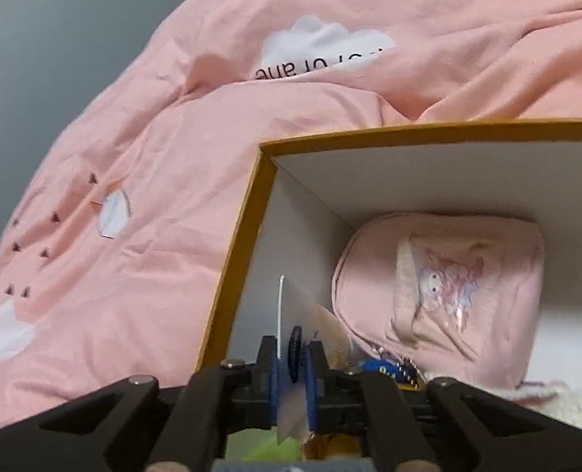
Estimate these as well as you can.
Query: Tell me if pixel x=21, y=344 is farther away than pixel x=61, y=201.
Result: No.
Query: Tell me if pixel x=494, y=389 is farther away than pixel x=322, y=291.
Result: No.
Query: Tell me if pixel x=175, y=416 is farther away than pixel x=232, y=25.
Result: No.
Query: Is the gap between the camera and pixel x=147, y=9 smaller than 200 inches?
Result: Yes.
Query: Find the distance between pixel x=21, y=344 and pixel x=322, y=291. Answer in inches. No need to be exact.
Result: Approximately 13 inches.
